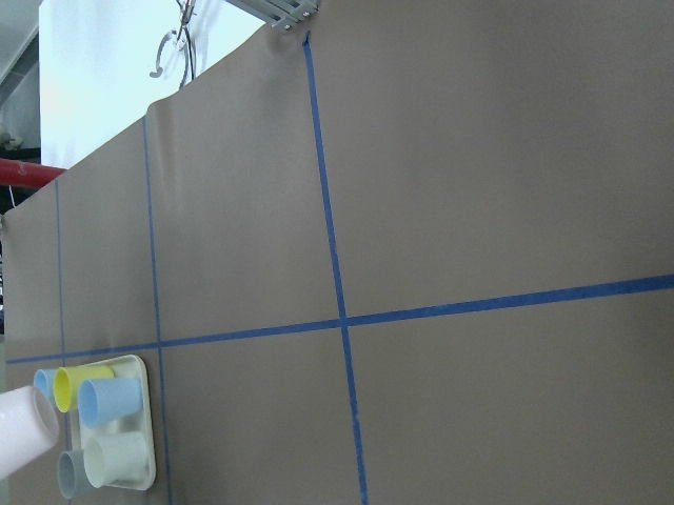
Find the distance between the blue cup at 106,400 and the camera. The estimated depth of the blue cup at 106,400 from the camera is 76.6 cm.
